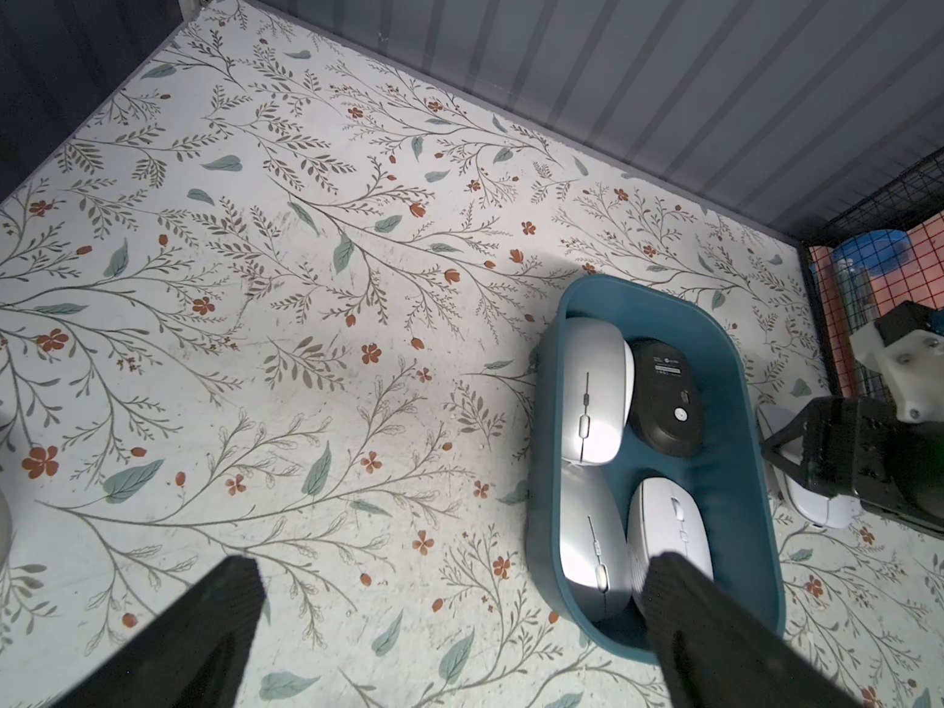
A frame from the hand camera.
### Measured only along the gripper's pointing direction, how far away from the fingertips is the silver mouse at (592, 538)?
around 5.2 inches

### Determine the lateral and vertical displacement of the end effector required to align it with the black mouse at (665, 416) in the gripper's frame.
7.0 inches to the right / 4.5 inches down

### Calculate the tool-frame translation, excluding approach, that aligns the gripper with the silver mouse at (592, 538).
3.9 inches to the right / 6.1 inches down

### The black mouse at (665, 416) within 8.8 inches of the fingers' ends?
no

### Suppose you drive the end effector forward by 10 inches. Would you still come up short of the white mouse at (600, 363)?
no

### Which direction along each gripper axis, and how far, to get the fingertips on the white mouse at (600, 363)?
4.5 inches to the right / 2.6 inches down / 8.1 inches forward

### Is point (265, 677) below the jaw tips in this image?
yes

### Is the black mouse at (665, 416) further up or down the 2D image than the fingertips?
up

